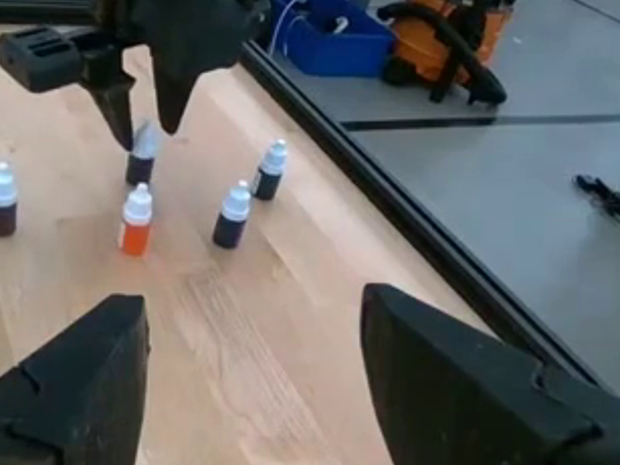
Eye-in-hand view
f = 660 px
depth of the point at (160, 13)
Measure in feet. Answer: 1.2 feet
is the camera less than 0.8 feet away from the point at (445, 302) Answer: nope
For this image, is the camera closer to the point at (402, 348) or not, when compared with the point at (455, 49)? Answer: yep
